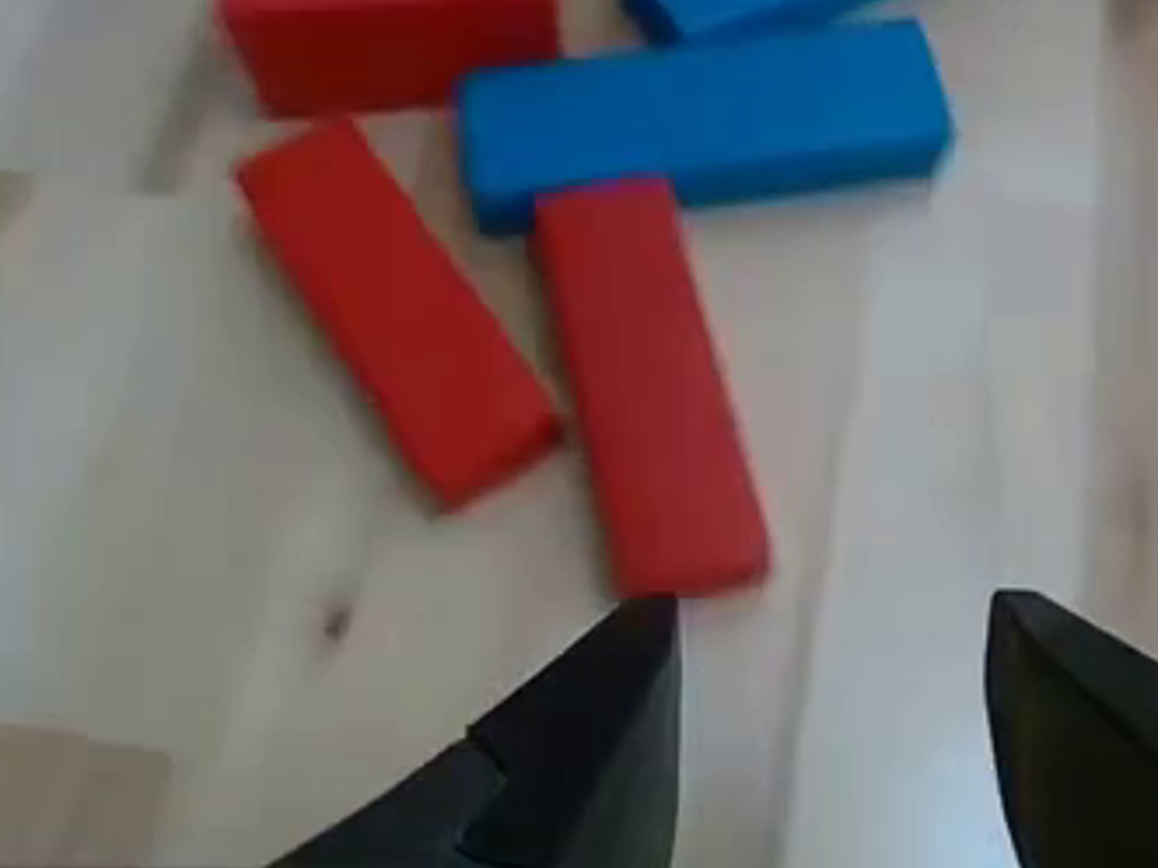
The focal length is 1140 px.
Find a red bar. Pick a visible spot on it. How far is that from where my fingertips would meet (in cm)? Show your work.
Where the fingertips would meet: pixel (836, 645), depth ≈ 10.9 cm
Red bar: pixel (676, 495), depth ≈ 18.1 cm
Forward = object depth - fingertip depth = 18.1 - 10.9 = 7.2 cm
Right of the fingertips ≈ -1.8 cm
Down from the fingertips ≈ -1.2 cm
Distance = √(forward² + right² + down²) = √(7.2² + (-1.8)² + (-1.2)²) = 7.5 cm
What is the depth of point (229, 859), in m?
0.17
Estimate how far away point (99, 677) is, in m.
0.18
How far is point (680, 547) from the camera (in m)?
0.18
